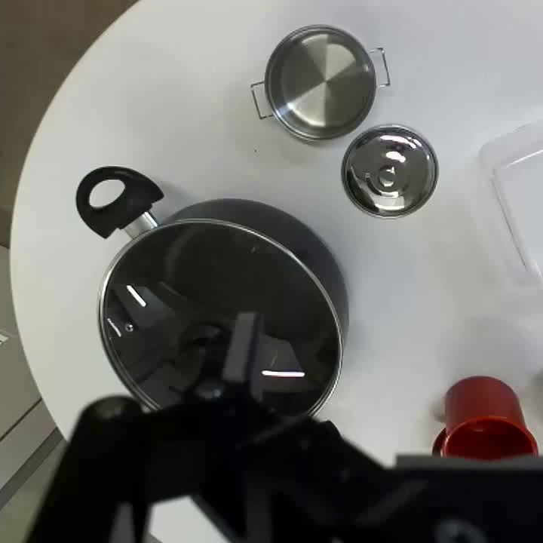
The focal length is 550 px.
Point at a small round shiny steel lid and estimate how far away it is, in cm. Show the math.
Location: (389, 167)
Endpoints: (342, 171), (437, 171)
Apparent span = 437 - 342 = 95 px
Actual span ~ 9.4 cm
Distance = focal length * actual span / apparent span = 550 * 9.4 / 95 = 54.4 cm
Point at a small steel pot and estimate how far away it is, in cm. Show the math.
Location: (319, 84)
Endpoints: (269, 57), (370, 108)
Apparent span = sqrt((370 - 269)**2 + (108 - 57)**2) = 113 px
Actual span ~ 10.5 cm
Distance = focal length * actual span / apparent span = 550 * 10.5 / 113 = 51.1 cm
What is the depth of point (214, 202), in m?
0.596
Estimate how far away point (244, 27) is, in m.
0.526
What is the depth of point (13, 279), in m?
0.713
